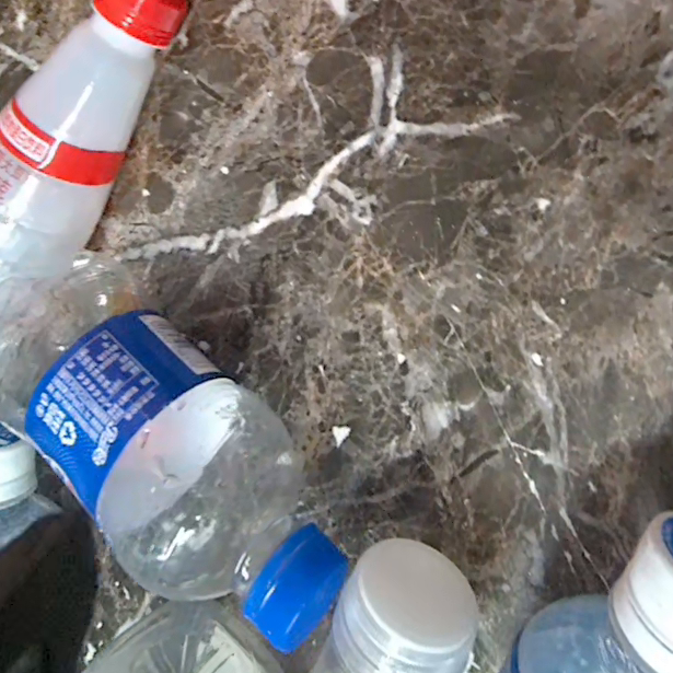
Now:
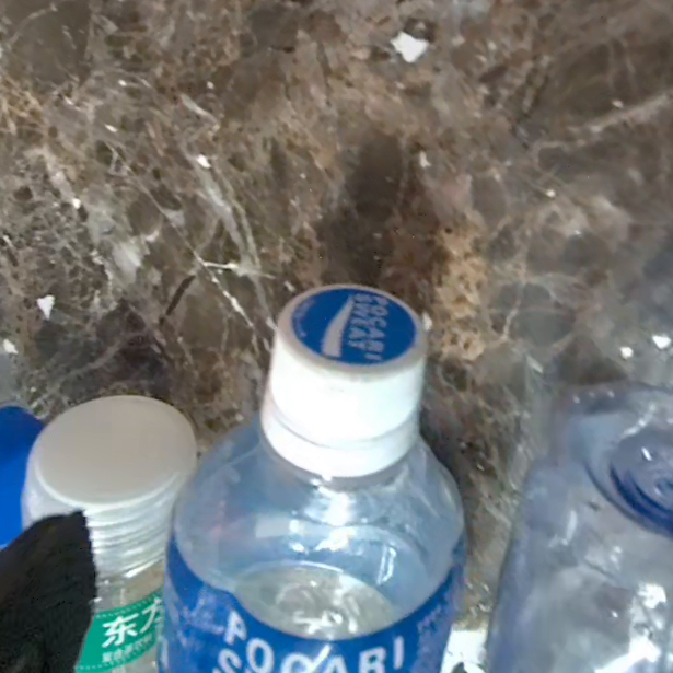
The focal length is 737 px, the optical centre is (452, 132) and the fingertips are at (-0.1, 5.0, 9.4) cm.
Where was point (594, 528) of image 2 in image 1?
out of view
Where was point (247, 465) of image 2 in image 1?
[593, 653]
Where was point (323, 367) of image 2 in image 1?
out of view
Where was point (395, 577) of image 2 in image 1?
out of view
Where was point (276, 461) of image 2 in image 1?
[626, 659]
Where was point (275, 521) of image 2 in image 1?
out of view
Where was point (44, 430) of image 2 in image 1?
[357, 560]
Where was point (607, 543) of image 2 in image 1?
out of view
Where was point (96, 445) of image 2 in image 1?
[409, 589]
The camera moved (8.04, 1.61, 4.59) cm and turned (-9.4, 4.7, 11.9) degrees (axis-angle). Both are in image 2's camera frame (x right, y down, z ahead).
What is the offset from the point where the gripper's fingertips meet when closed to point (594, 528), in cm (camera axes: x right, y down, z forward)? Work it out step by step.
Match in image 1: out of view, so can't triangulate
Estimated depth ≈ 11.9 cm
Right of the camera ≈ 2.3 cm
Down from the camera ≈ 6.0 cm
Offset = (right, down, depth) − fingertips = (2.3, 6.0, 11.9) − (-0.1, 5.0, 9.4) = (2.4, 1.0, 2.5) cm
Between the fingers? no
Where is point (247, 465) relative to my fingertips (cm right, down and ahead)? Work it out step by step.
Match in image 1: (593, 653)
Lens distortion: small
Without the rotation = (593, 653) rotated by (9.4, -4.7, -11.9) degrees = (603, 454)
Parallax in x = 603 − 247 = 356 px
Pixels from centre = 603 − 452 = 151 px
Depth = (focal length × move right − pixels from centre × move ahead) ÷ parallax = (737 × 8.04 − 151 × 4.59) ÷ 356 = (5925.48 − 693.09) ÷ 356 = 5232.39 ÷ 356 = 14.7 cm
Right of the camera ≈ -4.1 cm
Down from the camera ≈ 6.2 cm
Offset = (right, down, depth) − fingertips = (-4.1, 6.2, 14.7) − (-0.1, 5.0, 9.4) = (-4.0, 1.2, 5.3) cm
Between the fingers? no
